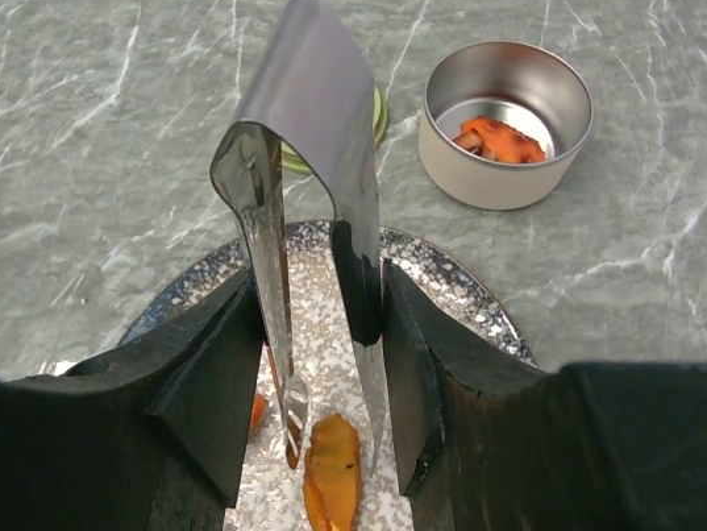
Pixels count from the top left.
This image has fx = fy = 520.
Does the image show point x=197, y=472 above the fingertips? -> no
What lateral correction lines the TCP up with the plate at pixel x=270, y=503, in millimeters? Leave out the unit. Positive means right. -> -34
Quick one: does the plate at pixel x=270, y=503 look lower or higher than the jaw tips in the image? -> lower
